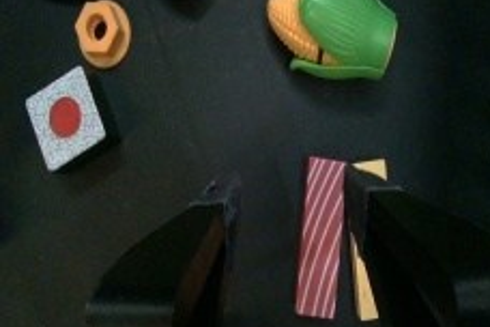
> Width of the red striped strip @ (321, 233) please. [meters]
Around 0.025 m.
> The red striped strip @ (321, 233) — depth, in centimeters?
Around 21.3 cm.
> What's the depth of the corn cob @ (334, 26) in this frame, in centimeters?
Around 19.3 cm.
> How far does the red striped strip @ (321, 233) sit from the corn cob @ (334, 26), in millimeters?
Around 95 mm.
